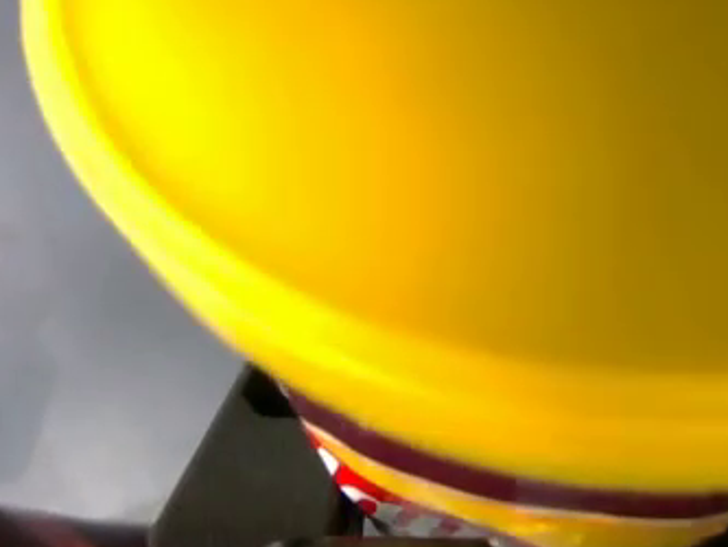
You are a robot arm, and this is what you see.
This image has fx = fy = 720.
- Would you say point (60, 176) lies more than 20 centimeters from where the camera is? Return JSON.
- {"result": true}
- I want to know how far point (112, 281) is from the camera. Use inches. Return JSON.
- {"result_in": 11.2}
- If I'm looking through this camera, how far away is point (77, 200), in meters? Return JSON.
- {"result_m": 0.306}
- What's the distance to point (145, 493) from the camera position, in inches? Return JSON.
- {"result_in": 9.7}
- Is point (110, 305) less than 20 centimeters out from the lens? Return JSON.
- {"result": false}
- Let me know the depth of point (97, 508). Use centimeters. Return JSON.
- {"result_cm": 24.7}
